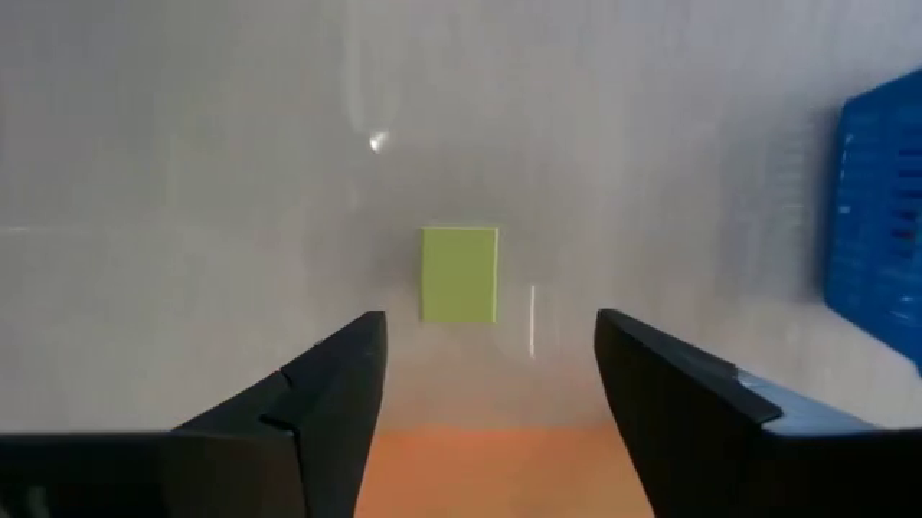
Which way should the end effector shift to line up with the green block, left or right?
From what I can see, left.
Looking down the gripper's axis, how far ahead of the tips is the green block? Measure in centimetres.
Around 7.2 centimetres to go.
